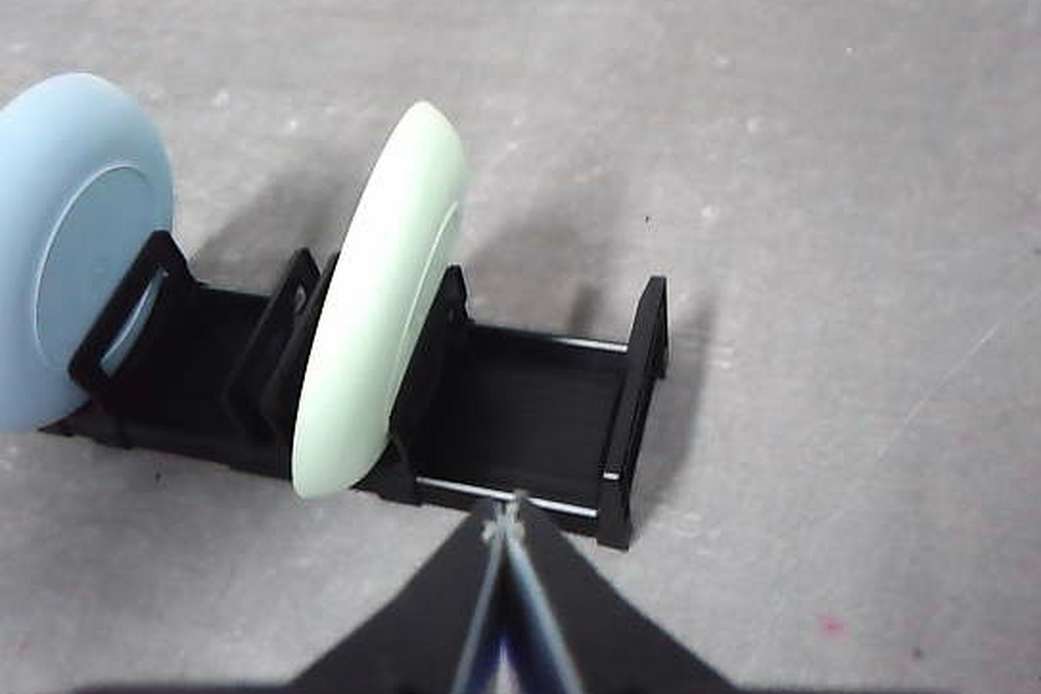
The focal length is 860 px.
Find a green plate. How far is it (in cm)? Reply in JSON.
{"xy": [372, 301], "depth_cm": 33.0}
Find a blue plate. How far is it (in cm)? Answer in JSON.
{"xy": [45, 254], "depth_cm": 43.3}
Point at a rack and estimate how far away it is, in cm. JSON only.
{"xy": [532, 407], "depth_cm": 49.3}
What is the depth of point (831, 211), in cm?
54.4
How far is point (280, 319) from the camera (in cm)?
46.6
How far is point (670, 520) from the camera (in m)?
0.45
